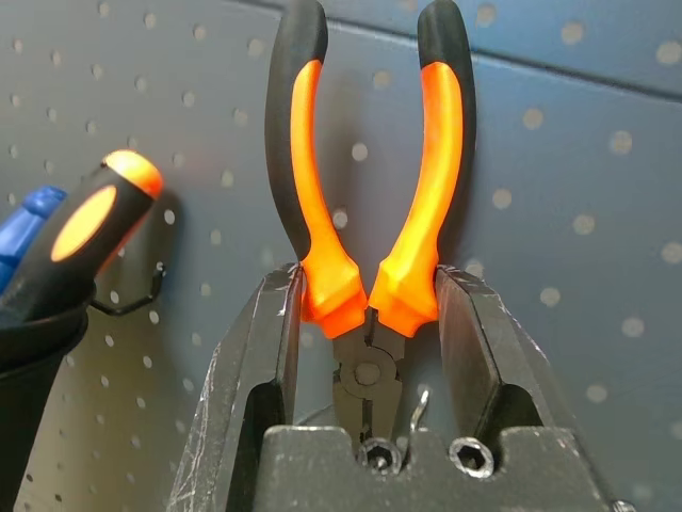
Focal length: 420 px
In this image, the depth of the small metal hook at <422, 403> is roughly 0.16 metres.
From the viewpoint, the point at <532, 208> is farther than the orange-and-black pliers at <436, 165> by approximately 0.02 metres.
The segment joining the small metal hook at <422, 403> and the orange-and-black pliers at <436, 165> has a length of 0.09 metres.
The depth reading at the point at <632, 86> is 0.12 metres.
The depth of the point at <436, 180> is 0.11 metres.
